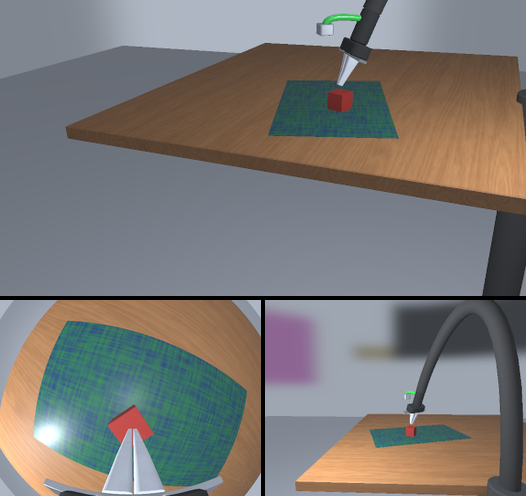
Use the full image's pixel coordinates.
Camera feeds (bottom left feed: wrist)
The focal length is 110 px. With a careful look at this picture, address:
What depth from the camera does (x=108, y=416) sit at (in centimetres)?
17.0

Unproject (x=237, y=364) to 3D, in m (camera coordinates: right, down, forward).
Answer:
(0.252, -0.079, 0.171)

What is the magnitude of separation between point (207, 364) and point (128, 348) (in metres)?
0.149

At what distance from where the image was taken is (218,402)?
0.171 m

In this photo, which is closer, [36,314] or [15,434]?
[15,434]

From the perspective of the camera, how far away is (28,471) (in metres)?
0.171

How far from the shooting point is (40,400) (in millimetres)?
169

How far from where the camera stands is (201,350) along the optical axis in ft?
0.557

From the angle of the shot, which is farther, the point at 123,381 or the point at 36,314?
the point at 36,314

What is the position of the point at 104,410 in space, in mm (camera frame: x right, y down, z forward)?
(-41, 19, 170)

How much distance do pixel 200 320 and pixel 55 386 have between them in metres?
0.321

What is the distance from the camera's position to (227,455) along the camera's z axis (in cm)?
17.3

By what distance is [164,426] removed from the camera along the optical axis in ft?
0.561

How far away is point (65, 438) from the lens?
17.0cm

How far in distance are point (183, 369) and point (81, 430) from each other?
0.199 meters

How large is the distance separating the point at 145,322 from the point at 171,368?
9.5 cm
